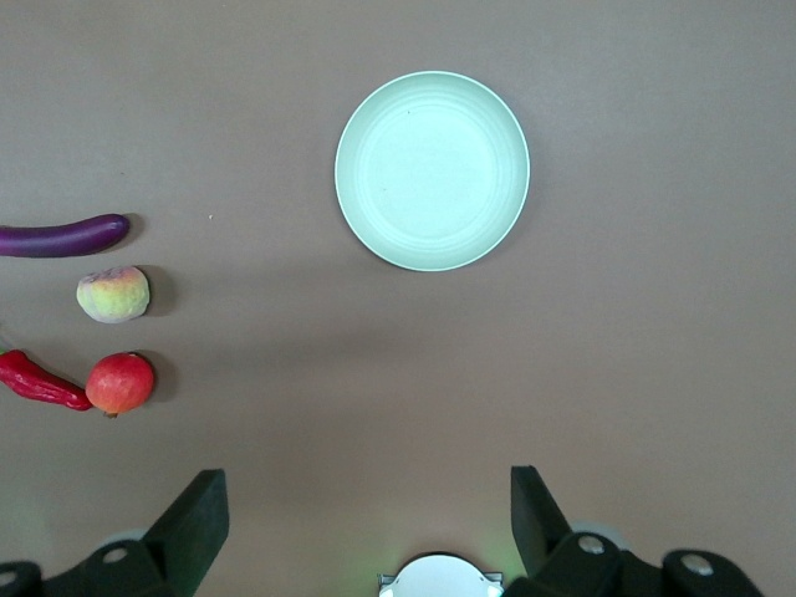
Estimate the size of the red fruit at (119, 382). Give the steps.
Physical size ≈ 7.4 cm
Edges: (107, 357), (132, 408)
Size in the image = √((132 - 107)² + (408 - 357)²) = 57 px
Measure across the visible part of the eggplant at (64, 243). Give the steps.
Physical size ≈ 3.9 cm
Edges: (63, 225), (66, 256)
Size in the image = √((66 - 63)² + (256 - 225)²) = 31 px
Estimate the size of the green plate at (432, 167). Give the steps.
Physical size ≈ 22.3 cm
Edges: (432, 71), (432, 270)
Size in the image = 270 - 71 = 199 px
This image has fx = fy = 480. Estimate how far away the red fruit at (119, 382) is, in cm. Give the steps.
Distance = focal length · physical size / size in the image = 480 · 7.4 / 57 = 62.3 cm
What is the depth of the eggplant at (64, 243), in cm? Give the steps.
Distance = focal length · physical size / size in the image = 480 · 3.9 / 31 = 60.4 cm
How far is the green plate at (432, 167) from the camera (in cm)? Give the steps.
Distance = focal length · physical size / size in the image = 480 · 22.3 / 199 = 53.8 cm
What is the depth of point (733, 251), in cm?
57.0
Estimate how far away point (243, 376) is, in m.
0.658
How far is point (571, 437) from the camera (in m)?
0.644
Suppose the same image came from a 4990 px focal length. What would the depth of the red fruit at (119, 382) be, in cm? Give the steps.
Distance = focal length · physical size / size in the image = 4990 · 7.4 / 57 = 647.8 cm
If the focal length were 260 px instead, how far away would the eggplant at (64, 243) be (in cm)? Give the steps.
Distance = focal length · physical size / size in the image = 260 · 3.9 / 31 = 32.7 cm
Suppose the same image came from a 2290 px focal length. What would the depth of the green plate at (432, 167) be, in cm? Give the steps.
Distance = focal length · physical size / size in the image = 2290 · 22.3 / 199 = 256.6 cm
